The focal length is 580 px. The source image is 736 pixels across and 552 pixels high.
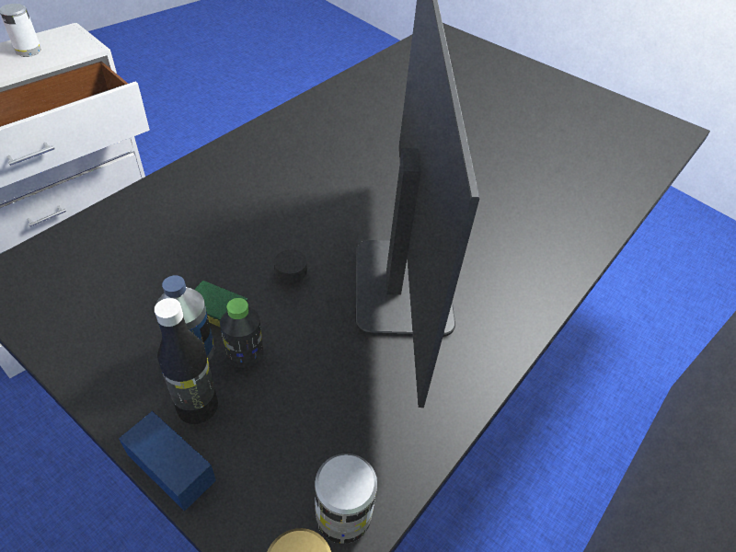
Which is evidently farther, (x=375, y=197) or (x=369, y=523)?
(x=375, y=197)

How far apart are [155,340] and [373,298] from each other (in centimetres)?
36.7

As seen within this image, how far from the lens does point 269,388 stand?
889mm

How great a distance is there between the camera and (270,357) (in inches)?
36.51

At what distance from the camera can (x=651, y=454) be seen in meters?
1.552

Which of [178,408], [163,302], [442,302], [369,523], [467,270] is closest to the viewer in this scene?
[442,302]

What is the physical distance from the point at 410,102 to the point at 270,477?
641 millimetres

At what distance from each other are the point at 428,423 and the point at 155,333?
18.20 inches

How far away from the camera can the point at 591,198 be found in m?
1.253

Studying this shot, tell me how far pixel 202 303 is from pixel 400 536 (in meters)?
0.423

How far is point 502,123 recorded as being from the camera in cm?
142.9

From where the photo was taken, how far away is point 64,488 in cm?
165.5

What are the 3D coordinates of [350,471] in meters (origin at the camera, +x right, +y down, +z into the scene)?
(-0.020, 0.235, 0.695)

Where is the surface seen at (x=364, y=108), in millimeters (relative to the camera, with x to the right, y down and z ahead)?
(-8, -417, 1437)

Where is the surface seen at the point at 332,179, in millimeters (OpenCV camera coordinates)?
(-76, -206, 1240)

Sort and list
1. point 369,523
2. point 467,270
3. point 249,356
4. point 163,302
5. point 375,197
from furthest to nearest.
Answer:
point 375,197 → point 467,270 → point 249,356 → point 369,523 → point 163,302

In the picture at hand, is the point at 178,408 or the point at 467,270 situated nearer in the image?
the point at 178,408

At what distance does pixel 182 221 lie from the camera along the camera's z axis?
1.125 m

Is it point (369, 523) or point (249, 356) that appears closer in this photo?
point (369, 523)

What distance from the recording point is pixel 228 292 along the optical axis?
3.215 ft

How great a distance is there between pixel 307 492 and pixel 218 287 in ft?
1.249

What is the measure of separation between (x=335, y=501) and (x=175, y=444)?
240 mm

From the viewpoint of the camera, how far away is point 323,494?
675mm
